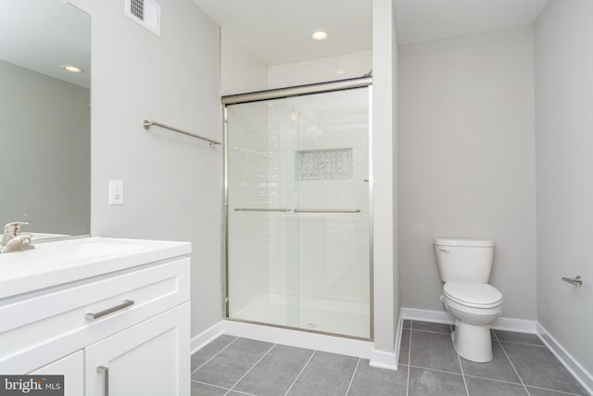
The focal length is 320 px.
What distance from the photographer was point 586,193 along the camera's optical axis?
1.76 meters

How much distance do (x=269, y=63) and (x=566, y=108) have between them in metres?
2.47

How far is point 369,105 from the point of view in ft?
6.97

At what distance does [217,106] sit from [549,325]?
2932 mm

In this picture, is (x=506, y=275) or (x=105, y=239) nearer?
(x=105, y=239)

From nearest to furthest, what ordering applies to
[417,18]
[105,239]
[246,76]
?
[105,239] → [417,18] → [246,76]

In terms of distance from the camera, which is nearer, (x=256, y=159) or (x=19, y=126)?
(x=19, y=126)

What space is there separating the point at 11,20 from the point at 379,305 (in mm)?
2290

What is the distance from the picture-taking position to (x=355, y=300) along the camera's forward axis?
2.49 m

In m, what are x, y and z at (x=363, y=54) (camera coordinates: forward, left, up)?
(2.94, -0.62, 1.34)

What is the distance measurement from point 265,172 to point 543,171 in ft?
6.97

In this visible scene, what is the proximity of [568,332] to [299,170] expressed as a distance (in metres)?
2.07

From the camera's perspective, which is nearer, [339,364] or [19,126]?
[19,126]

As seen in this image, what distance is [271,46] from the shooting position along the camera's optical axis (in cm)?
286

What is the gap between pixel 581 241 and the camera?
183 centimetres

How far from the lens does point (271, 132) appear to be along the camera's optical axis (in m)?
2.66

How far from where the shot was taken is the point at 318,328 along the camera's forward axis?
2311mm

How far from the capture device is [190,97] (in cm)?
219

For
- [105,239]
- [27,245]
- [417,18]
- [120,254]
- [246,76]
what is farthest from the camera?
[246,76]

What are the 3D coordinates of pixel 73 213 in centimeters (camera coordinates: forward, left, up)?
(145, 102, -7)

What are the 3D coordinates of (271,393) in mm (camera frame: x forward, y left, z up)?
(1700, 137, -1051)

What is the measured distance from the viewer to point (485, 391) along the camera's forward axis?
173 centimetres

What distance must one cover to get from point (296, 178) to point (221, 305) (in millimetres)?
1179
